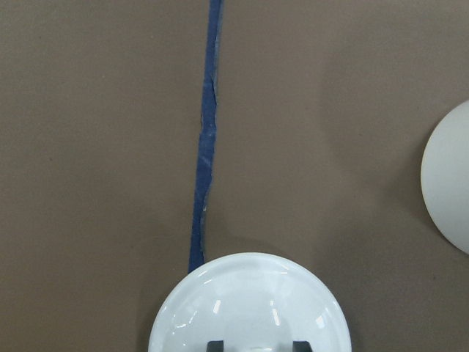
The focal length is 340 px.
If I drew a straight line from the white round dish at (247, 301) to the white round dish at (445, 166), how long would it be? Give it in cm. 12.5
